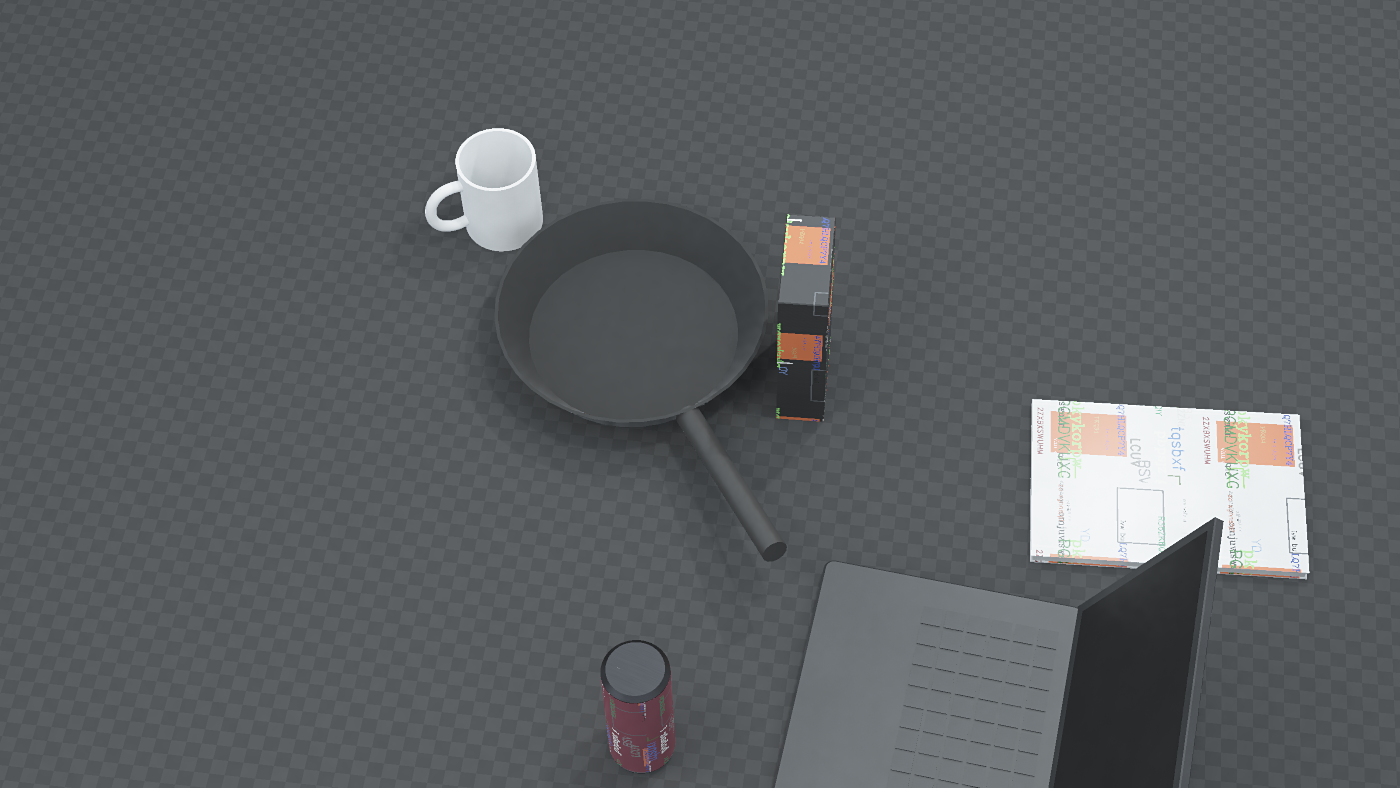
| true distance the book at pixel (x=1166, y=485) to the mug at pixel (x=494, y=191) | 0.64 metres. |
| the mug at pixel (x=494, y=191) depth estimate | 2.12 metres. |
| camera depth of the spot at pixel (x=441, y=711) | 1.94 metres. |
